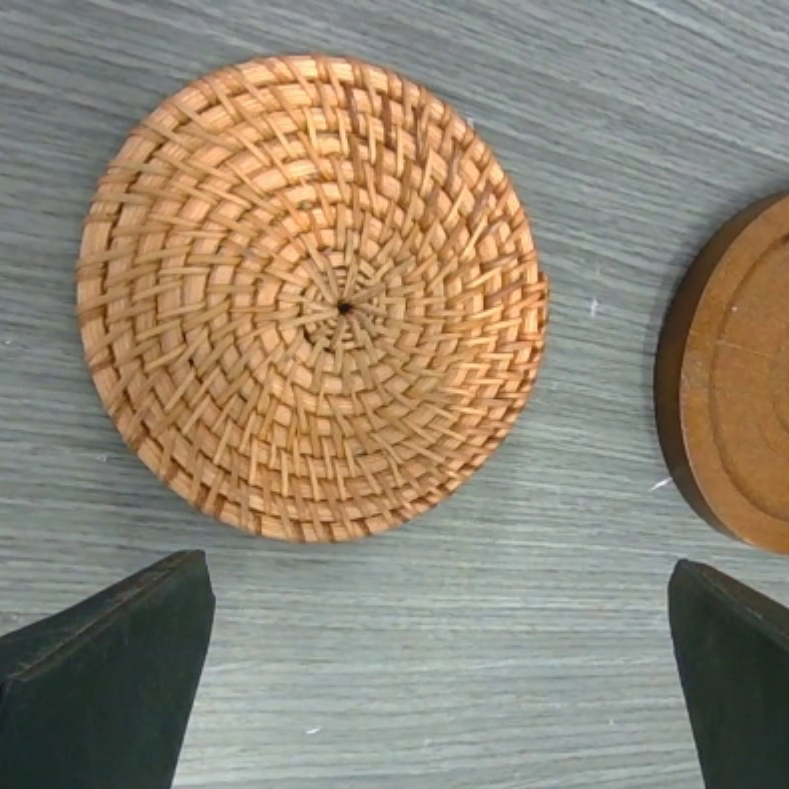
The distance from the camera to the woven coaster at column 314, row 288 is 17.3 centimetres.
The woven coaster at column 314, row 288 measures 10.4 centimetres across.
